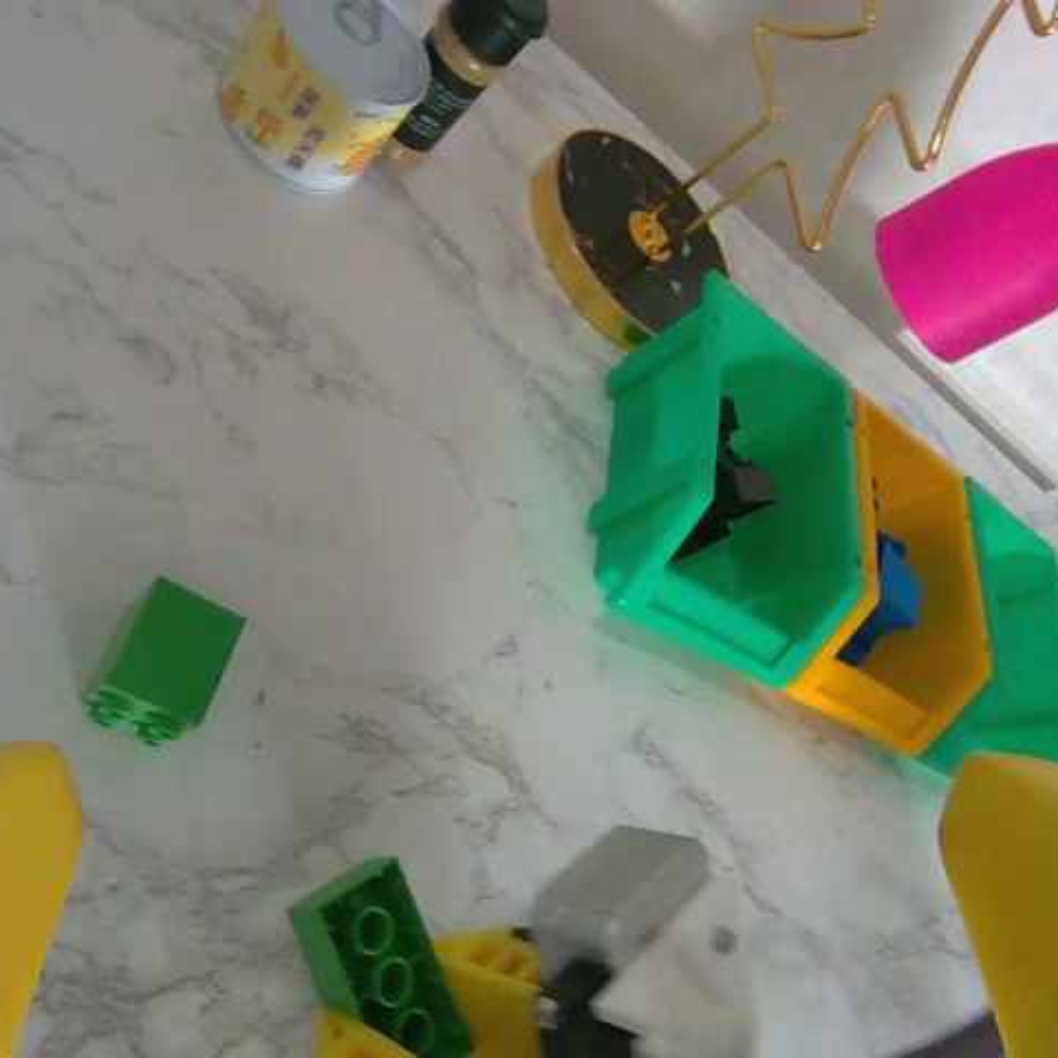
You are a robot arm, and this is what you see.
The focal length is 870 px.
> Is it a mistake to think the green brick at <164, 662> is larger in real life than the green bin at <708, 607>?
Yes
> If each were laid down on its own shelf, which would need the shorter shelf, the green bin at <708, 607> or the green brick at <164, 662>?
The green brick
> Scanning this image right to left, as in Arabic, would you reach the green bin at <708, 607> after or before the centre?
Before
